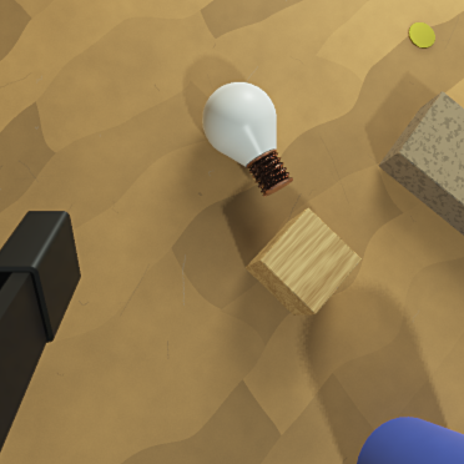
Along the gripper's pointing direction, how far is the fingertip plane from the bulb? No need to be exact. 24 centimeters.
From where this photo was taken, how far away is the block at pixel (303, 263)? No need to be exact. 32 centimeters.
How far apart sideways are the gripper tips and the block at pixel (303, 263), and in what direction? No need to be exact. Right 3 centimeters.
